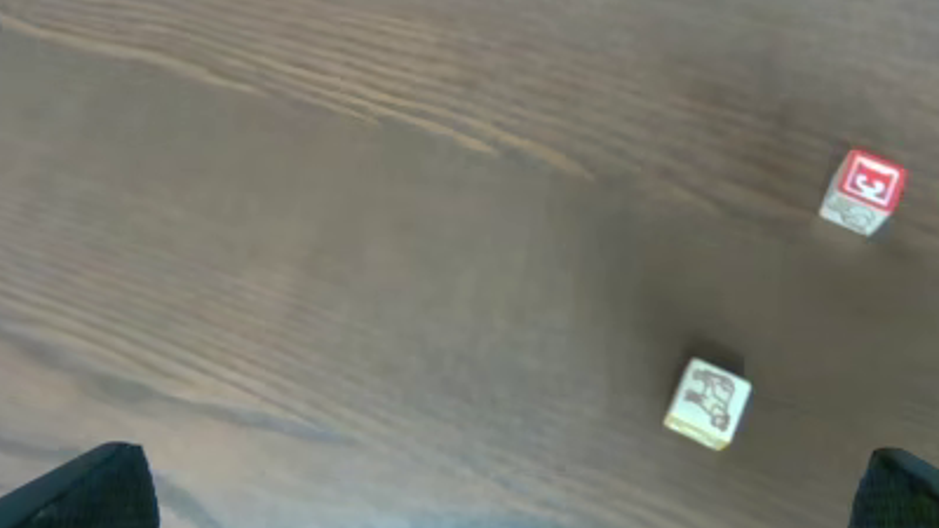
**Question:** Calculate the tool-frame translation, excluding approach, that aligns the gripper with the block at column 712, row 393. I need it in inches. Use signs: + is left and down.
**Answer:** -4, 6

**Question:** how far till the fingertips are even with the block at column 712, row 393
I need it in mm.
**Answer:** 217

